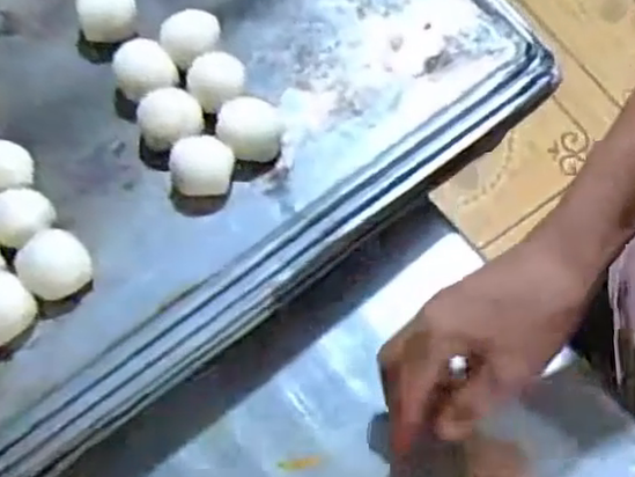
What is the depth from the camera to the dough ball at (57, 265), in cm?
46.5
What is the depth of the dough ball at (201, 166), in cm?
49.3
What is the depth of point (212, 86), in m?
0.50
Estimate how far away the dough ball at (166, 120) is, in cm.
50.0
